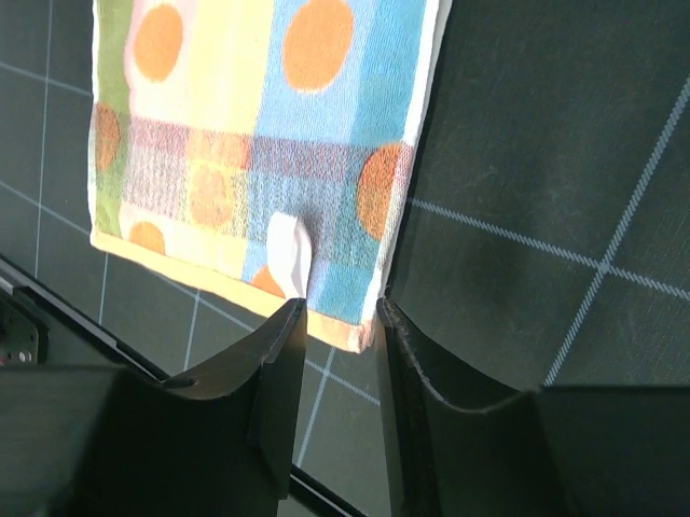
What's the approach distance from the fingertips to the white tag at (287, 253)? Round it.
6 centimeters
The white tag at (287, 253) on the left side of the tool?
Yep
